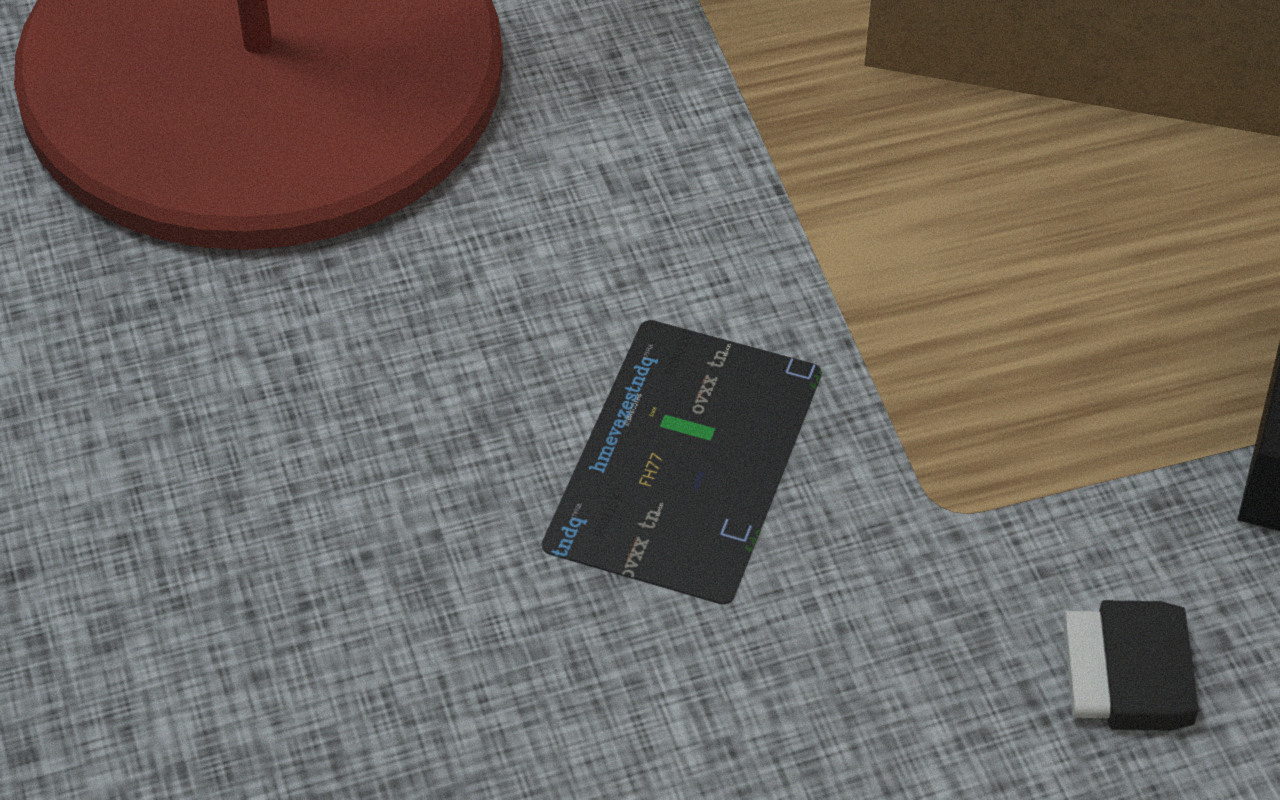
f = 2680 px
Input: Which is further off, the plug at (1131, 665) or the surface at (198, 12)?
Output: surface at (198, 12)
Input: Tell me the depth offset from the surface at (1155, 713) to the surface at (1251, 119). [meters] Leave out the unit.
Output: 0.135
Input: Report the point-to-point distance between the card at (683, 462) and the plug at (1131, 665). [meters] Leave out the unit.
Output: 0.134
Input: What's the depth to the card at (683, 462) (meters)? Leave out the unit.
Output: 0.733
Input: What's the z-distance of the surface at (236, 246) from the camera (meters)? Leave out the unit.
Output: 0.777
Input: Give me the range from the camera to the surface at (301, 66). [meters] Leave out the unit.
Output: 0.809
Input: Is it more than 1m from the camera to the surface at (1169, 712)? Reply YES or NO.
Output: NO.
